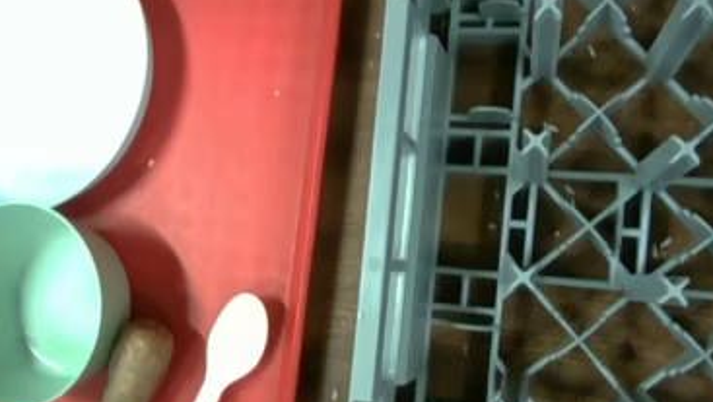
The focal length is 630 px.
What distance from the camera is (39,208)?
1.159 ft

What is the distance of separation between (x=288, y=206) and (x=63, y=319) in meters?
0.164

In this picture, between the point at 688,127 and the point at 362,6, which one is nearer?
the point at 688,127

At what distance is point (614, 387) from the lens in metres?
0.298

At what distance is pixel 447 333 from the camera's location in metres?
0.326

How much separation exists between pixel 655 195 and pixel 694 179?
18 millimetres

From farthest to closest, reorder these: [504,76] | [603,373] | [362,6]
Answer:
[362,6], [504,76], [603,373]

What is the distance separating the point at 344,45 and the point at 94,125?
0.547 ft

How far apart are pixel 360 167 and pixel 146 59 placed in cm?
14.1

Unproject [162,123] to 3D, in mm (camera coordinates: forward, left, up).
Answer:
(390, 119, 47)

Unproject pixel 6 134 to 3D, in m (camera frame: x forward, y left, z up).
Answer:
(0.416, 0.231, 0.043)

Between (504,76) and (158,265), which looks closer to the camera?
(504,76)

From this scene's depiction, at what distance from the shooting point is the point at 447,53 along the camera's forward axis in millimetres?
332

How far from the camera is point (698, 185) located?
0.296 m

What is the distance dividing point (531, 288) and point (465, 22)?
14.2cm

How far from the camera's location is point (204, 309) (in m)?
0.368

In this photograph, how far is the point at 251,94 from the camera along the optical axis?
1.234ft

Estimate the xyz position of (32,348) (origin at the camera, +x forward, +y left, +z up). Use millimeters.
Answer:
(389, 205, -93)

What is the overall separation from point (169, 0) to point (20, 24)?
0.111m

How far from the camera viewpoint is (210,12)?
38.9 centimetres

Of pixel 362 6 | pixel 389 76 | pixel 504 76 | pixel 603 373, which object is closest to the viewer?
pixel 389 76

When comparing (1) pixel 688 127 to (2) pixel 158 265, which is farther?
(2) pixel 158 265

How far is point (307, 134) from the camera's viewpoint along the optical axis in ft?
1.194
